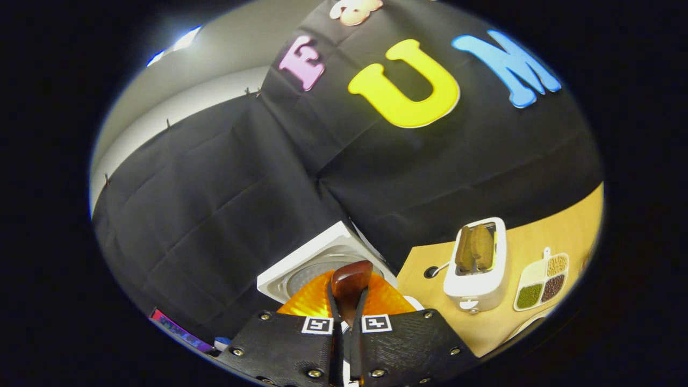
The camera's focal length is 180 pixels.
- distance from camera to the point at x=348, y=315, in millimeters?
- Roughly 96 mm from the viewpoint.
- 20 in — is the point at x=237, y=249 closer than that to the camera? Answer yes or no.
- no
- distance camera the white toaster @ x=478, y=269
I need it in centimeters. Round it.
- I'd say 23 cm.
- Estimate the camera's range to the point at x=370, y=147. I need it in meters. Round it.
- I'd estimate 0.61 m.
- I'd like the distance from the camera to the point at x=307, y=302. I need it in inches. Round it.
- 3 in or so.
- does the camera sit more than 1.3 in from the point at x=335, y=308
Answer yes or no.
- yes
